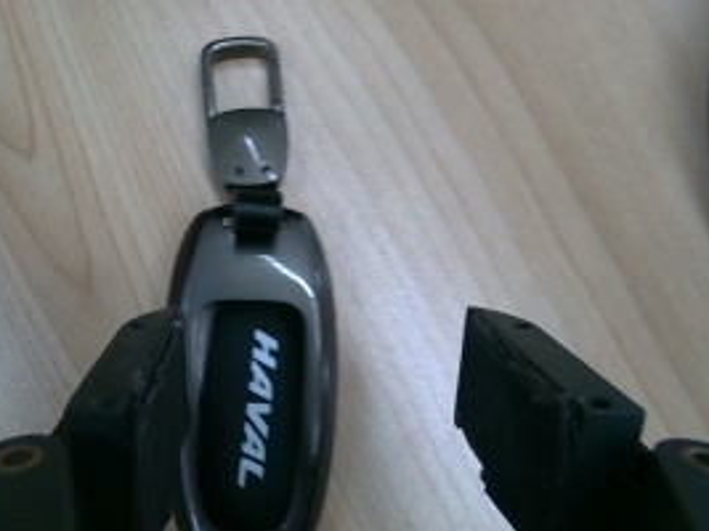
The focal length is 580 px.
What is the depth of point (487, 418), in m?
0.089
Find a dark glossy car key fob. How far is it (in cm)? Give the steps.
Pixel: (250, 285)
Endpoints: (182, 309), (330, 306)
Apparent span = sqrt((330 - 182)**2 + (309 - 306)**2) = 148 px
Physical span ~ 3.5 cm
Depth = focal length * physical span / apparent span = 580 * 3.5 / 148 = 13.7 cm
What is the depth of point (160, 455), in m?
0.080
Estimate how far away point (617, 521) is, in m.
0.071
